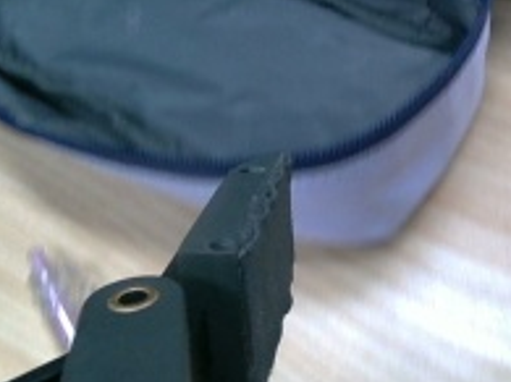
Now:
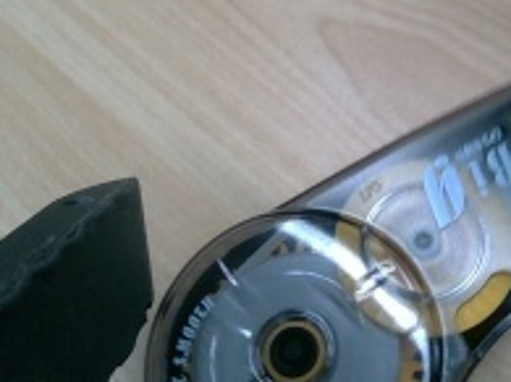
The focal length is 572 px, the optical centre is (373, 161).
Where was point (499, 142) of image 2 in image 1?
out of view
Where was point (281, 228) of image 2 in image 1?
out of view
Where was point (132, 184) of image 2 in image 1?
on the gripper
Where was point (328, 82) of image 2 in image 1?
out of view
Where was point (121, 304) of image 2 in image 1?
on the gripper
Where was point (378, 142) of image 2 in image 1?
out of view
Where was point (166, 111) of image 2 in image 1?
out of view
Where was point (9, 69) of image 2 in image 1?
out of view
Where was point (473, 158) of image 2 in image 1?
out of view
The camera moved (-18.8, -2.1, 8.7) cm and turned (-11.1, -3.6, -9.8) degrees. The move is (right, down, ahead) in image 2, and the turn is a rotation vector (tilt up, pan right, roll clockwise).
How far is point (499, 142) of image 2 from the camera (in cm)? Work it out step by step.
Same point in image 1: out of view, so can't triangulate
Estimated depth ≈ 10.1 cm
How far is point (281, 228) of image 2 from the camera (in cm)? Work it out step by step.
Same point in image 1: out of view, so can't triangulate
Estimated depth ≈ 9.6 cm
